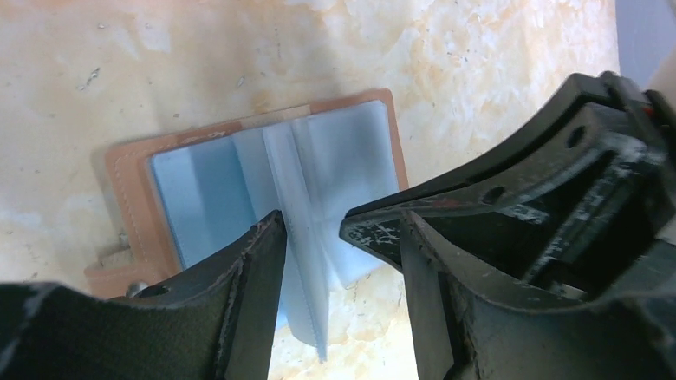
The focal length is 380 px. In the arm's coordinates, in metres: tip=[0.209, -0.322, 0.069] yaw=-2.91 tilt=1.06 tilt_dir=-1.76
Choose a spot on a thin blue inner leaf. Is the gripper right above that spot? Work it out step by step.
Thin blue inner leaf: pixel (302, 250)
Where the gripper would land: (277, 213)
Error right in the picture ~ 0.007 m
Error up in the picture ~ -0.018 m
Picture right, in the arm's axes = (cos(yaw), sin(yaw)) = (cos(-2.91), sin(-2.91)) = (-0.973, -0.230)
Picture up, in the arm's axes = (-sin(yaw), cos(yaw)) = (0.230, -0.973)
Move = error right * picture right + error up * picture up = 0.007 * (-0.973, -0.230) + (-0.018) * (0.230, -0.973) = (-0.011, 0.016) m
New position = tip + move = (0.209, -0.322) + (-0.011, 0.016) = (0.198, -0.306) m
Length of the move = sqrt((-0.011)**2 + 0.016**2) = 0.019 m
Lined up (within 0.02 m)? 0.019 < 0.02, so yes
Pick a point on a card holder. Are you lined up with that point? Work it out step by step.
Card holder: pixel (194, 199)
Where the gripper would land: (277, 213)
Error right in the picture ~ -0.042 m
Error up in the picture ~ 0.008 m
Picture right, in the arm's axes = (cos(yaw), sin(yaw)) = (cos(-2.91), sin(-2.91)) = (-0.973, -0.230)
Picture up, in the arm's axes = (-sin(yaw), cos(yaw)) = (0.230, -0.973)
Move = error right * picture right + error up * picture up = -0.042 * (-0.973, -0.230) + 0.008 * (0.230, -0.973) = (0.043, 0.002) m
New position = tip + move = (0.209, -0.322) + (0.043, 0.002) = (0.252, -0.320) m
Length of the move = sqrt(0.043**2 + 0.002**2) = 0.043 m
Lined up (within 0.02 m)? 0.043 >= 0.02, so no
